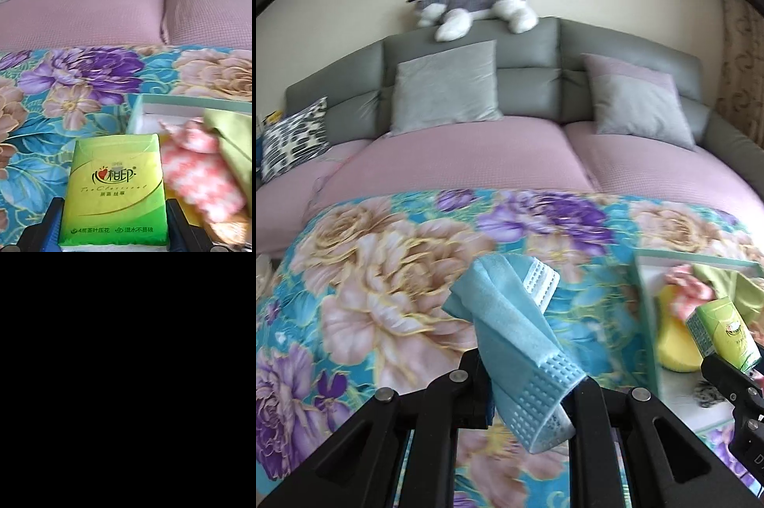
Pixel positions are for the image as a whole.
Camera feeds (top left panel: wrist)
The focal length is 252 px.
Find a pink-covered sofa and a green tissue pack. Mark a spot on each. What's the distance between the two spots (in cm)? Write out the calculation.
Pink-covered sofa: at (66, 17), depth ≈ 55.1 cm
Green tissue pack: at (116, 193), depth ≈ 11.1 cm
Difference in the image plane ≈ 33.6 cm
Depth difference = 55.1 − 11.1 = 44.0 cm
Straight-line distance = √(difference in the image plane² + depth difference²) = √(33.6² + 44.0²) = 55.4 cm
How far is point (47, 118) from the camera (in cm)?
32.6
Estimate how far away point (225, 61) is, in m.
0.36
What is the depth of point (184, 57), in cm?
37.2
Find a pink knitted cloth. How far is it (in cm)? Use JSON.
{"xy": [201, 181], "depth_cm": 18.6}
